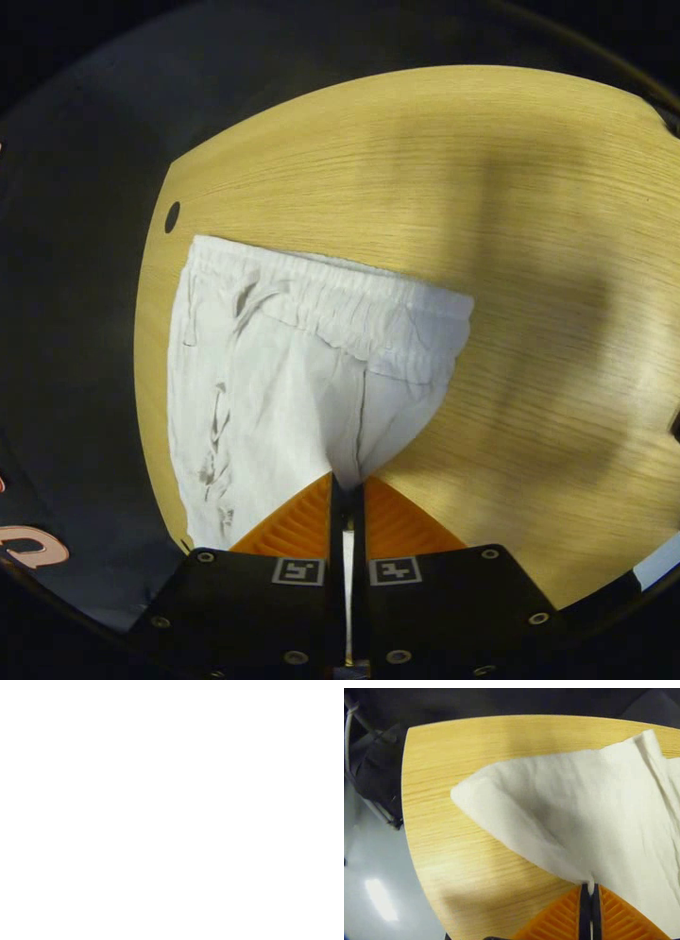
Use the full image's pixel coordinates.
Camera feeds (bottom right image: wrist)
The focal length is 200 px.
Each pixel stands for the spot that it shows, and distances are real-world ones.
Straight-line distance, point (661, 716) to point (591, 700): 0.251 meters.
The z-distance from the camera to point (660, 709) is 0.437 meters.
The camera sees point (591, 700) at a depth of 0.526 meters.
The image puts point (661, 716) at a depth of 0.452 meters.
The Euclidean distance from point (632, 697) to point (598, 689) measures 0.133 meters.
Seen from the camera, point (632, 697) lies at a depth of 0.472 meters.
Point (660, 709) lies at a distance from point (673, 713) of about 0.049 meters.
